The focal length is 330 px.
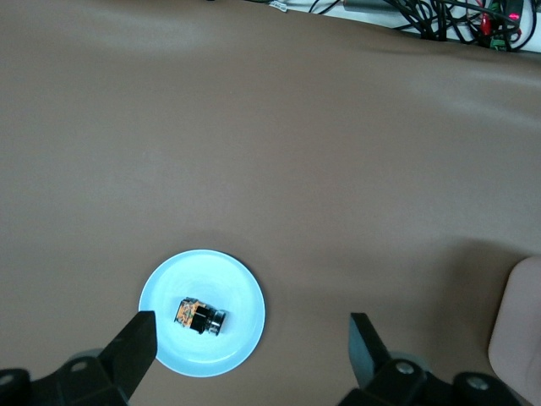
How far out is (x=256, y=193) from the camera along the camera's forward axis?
0.51 m

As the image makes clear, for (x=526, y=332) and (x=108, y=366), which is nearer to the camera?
(x=108, y=366)

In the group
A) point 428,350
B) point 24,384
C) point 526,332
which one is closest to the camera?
point 24,384

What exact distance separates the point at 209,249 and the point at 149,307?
12.5 cm

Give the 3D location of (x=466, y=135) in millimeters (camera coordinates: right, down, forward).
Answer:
(300, -110, 506)

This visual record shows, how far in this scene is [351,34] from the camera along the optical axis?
51.3 centimetres

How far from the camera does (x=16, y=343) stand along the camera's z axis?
0.50 m

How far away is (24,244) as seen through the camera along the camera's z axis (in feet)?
1.65

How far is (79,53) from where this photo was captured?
514mm

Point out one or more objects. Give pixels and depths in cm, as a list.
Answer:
- orange switch (199, 315): 46.7 cm
- light blue plate (219, 279): 49.7 cm

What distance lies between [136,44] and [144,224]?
0.935ft

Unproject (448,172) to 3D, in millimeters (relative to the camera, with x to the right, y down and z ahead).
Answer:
(271, -52, 504)

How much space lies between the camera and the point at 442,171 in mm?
505

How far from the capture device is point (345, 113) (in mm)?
508

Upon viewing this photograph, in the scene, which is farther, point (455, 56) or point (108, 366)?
point (455, 56)

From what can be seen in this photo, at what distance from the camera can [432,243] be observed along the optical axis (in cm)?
50.1

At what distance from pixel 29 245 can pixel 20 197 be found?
7.6cm

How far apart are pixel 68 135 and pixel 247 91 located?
28.8cm
